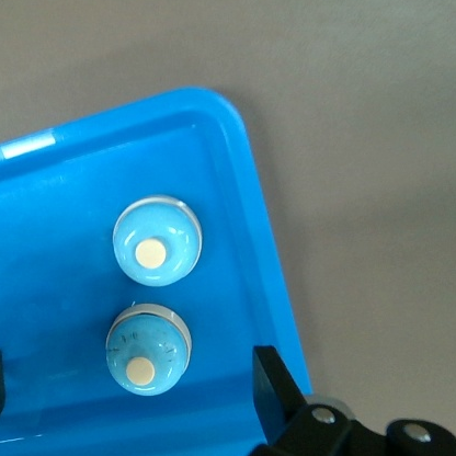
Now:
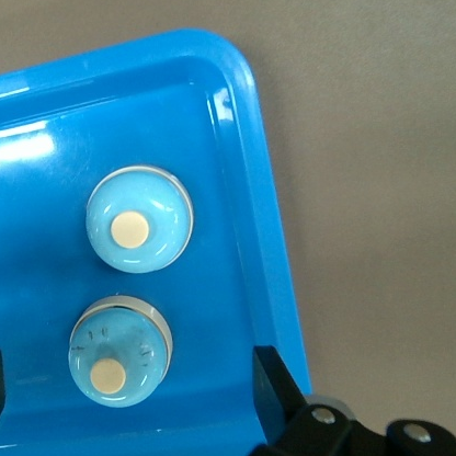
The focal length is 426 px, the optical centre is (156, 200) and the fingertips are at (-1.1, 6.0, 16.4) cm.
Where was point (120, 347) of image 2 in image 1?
[149, 347]
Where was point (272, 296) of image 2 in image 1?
[270, 301]
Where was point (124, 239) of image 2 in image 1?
[146, 261]
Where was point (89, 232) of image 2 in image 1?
[117, 255]
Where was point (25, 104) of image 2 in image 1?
[54, 153]
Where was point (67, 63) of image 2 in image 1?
[86, 120]
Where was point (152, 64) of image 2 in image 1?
[160, 117]
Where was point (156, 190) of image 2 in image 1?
[169, 218]
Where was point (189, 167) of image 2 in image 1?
[195, 193]
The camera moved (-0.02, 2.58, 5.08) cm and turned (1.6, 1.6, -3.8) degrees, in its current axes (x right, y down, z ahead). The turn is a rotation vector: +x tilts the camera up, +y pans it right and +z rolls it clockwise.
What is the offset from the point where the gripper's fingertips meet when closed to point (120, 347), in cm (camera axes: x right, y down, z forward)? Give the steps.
In image 1: (149, 347)
Lens distortion: small
With the camera's turn undone = (149, 347) rotated by (-1.6, -1.6, 3.8) degrees = (127, 359)
Shift in y = 359 - 347 = 12 px
Pixels from centre = 359 - 200 = 159 px
Depth = (focal length * move down - pixels from centre * move ahead) / shift = (426 * 2.58 - 159 * 5.08) / 12 = (1099.08 - 807.72) / 12 = 291.36 / 12 = 24.3 cm
Right of the camera = (x - centre x) * depth / focal length = (120 - 156) * 24.3 / 426 = -2.1 cm
Down from the camera = (y - centre y) * depth / focal length = (347 - 200) * 24.3 / 426 = 8.4 cm
Offset = (right, down, depth) - fingertips = (-2.1, 8.4, 24.3) - (-1.1, 6.0, 16.4) = (-1.0, 2.4, 7.9) cm
Between the fingers? no
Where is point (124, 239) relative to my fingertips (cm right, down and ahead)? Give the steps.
In image 1: (146, 261)
Lens distortion: small
With the camera's turn undone = (146, 261) rotated by (-1.6, -1.6, 3.8) degrees = (130, 272)
Shift in y = 272 - 239 = 33 px
Pixels from centre = 272 - 200 = 72 px
Depth = (focal length * move down - pixels from centre * move ahead) / shift = (426 * 2.58 - 72 * 5.08) / 33 = (1099.08 - 365.76) / 33 = 733.32 / 33 = 22.2 cm
Right of the camera = (x - centre x) * depth / focal length = (124 - 156) * 22.2 / 426 = -1.7 cm
Down from the camera = (y - centre y) * depth / focal length = (239 - 200) * 22.2 / 426 = 2.0 cm
Offset = (right, down, depth) - fingertips = (-1.7, 2.0, 22.2) - (-1.1, 6.0, 16.4) = (-0.6, -4.0, 5.8) cm
Between the fingers? no
